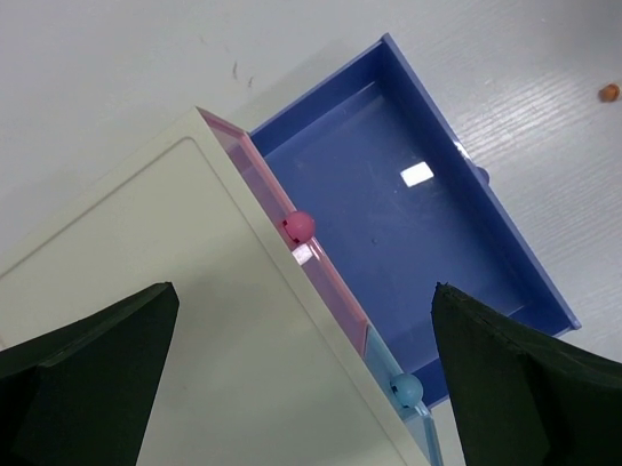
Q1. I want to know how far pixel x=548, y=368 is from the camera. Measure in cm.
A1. 7.5 cm

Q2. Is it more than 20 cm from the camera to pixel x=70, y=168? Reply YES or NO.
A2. YES

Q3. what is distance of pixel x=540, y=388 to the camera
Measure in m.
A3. 0.075 m

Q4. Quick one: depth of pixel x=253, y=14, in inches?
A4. 14.6 in

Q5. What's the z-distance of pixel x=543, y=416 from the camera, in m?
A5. 0.074 m

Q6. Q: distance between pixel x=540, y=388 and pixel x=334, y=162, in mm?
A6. 306 mm

